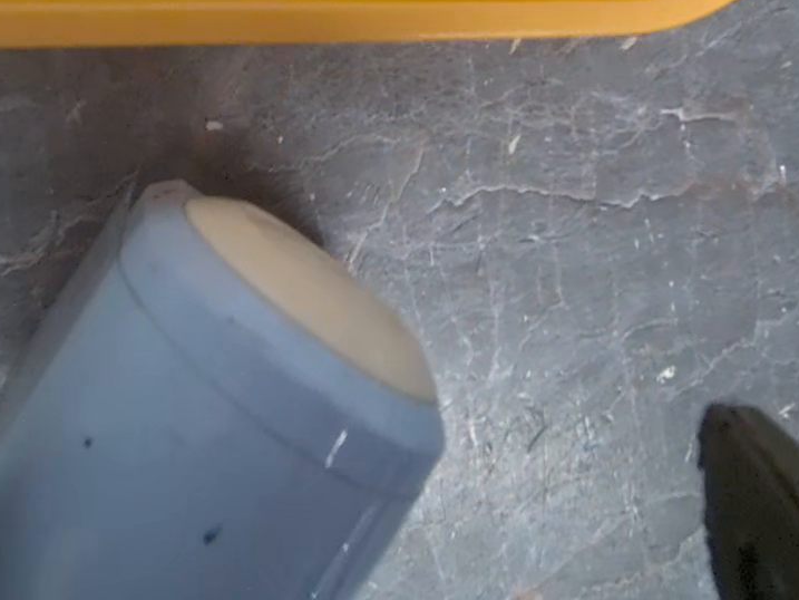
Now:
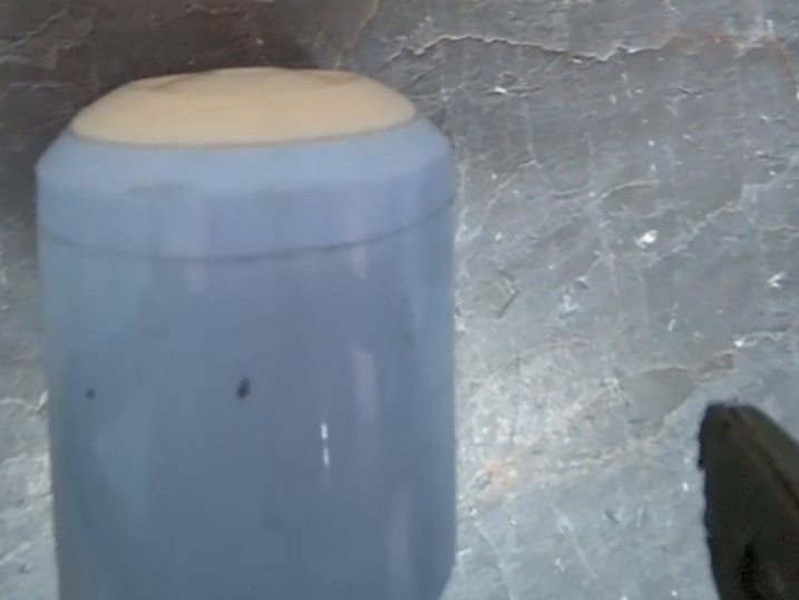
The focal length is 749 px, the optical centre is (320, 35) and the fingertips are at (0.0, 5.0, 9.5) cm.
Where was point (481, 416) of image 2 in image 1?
[510, 545]
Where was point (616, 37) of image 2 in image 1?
[640, 185]
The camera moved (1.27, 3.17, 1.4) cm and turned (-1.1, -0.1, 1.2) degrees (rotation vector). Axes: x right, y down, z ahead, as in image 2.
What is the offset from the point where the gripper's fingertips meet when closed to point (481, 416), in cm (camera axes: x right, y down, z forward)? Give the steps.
Same point in image 1: (510, 545)
Lens distortion: small, but non-square pixels can throw off triangulation
Depth by eye ≈ 18.1 cm
Right of the camera ≈ 3.9 cm
Down from the camera ≈ 8.6 cm
From the fingertips = (right, down, depth) - fingertips = (3.9, 8.6, 18.1) - (0.0, 5.0, 9.5) = (3.9, 3.6, 8.6) cm
If I closed now, would that point be between the fingertips? no
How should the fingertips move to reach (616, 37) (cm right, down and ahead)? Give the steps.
Same point in image 1: (640, 185)
Lens distortion: small, but non-square pixels can throw off triangulation
Depth by eye ≈ 18.8 cm
Right of the camera = (x - centre x) · depth / focal length = (616 - 320) · 18.8 / 749 = 7.4 cm
Down from the camera = (y - centre y) · depth / focal length = (37 - 35) · 18.8 / 749 = 0.1 cm
From the fingertips = (right, down, depth) - fingertips = (7.4, 0.1, 18.8) - (0.0, 5.0, 9.5) = (7.4, -4.9, 9.3) cm
If I closed now, would that point be between the fingertips? no
